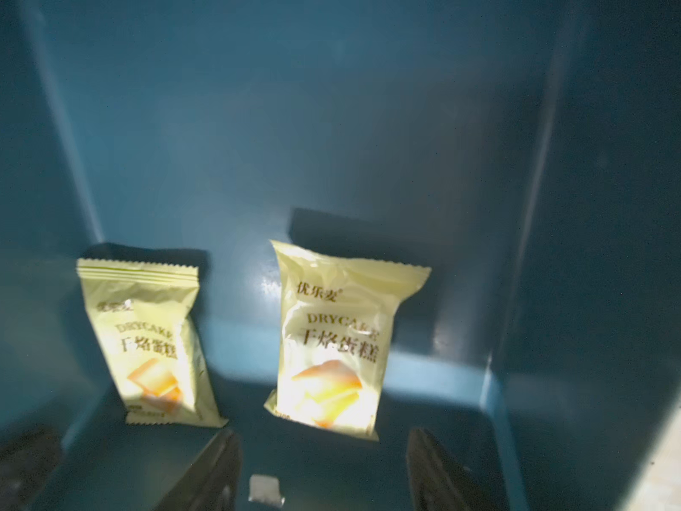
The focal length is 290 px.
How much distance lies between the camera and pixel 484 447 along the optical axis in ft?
0.401

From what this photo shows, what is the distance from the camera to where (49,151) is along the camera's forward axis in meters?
0.109

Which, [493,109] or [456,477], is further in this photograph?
[493,109]

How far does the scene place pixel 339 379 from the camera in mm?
111

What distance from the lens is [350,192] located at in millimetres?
110

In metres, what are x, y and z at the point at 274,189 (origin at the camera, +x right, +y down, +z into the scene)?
(-0.026, -0.024, 0.113)

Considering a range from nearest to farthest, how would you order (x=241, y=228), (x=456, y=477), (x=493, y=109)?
(x=456, y=477)
(x=493, y=109)
(x=241, y=228)

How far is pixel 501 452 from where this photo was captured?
0.371 ft

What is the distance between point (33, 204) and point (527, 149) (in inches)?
7.17

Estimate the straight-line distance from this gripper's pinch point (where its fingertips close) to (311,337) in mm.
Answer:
31

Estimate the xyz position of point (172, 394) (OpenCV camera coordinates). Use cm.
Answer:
(-8.1, 6.3, 13.2)

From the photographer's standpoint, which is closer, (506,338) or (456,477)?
(456,477)

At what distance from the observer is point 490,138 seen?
0.330ft

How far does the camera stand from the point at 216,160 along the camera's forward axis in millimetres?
112

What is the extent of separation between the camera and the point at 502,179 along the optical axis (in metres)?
0.104

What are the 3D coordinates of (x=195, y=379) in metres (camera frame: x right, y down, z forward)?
(-0.069, 0.055, 0.131)

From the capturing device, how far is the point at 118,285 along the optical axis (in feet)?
0.398

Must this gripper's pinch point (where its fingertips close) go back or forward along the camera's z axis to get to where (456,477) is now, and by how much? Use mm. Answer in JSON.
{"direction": "back", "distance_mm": 24}

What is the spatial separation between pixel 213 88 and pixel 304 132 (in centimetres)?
3.7

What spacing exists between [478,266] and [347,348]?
0.058 m

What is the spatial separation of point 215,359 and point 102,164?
0.094m

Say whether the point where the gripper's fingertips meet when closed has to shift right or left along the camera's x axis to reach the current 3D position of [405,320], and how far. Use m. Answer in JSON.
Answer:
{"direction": "right", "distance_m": 0.026}

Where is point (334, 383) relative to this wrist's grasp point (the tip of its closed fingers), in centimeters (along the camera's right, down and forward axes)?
(-0.3, -0.7, 1.9)

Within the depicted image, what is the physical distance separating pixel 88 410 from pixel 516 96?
0.699 ft

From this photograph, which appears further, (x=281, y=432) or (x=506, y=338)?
(x=281, y=432)

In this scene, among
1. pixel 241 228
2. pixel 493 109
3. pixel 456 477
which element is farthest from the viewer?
pixel 241 228

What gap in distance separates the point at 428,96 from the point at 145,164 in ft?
0.368
